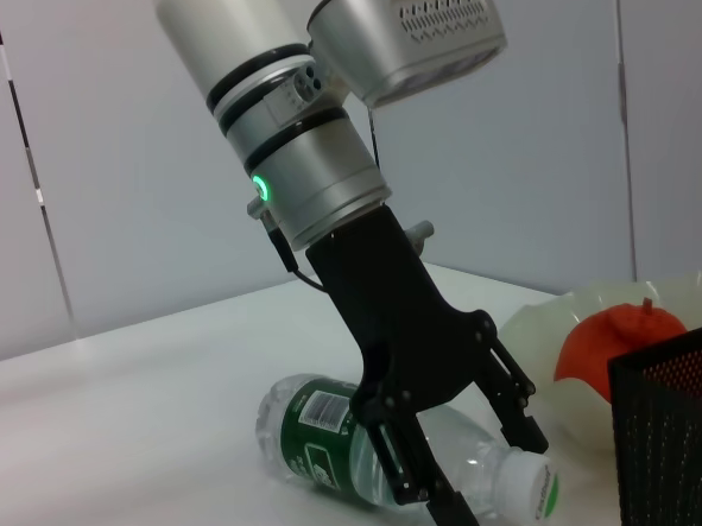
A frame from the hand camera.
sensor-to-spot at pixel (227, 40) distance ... 298 mm
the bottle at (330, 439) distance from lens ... 382 mm
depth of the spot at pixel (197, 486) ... 445 mm
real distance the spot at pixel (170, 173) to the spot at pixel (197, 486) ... 472 mm
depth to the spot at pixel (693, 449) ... 237 mm
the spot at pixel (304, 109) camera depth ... 300 mm
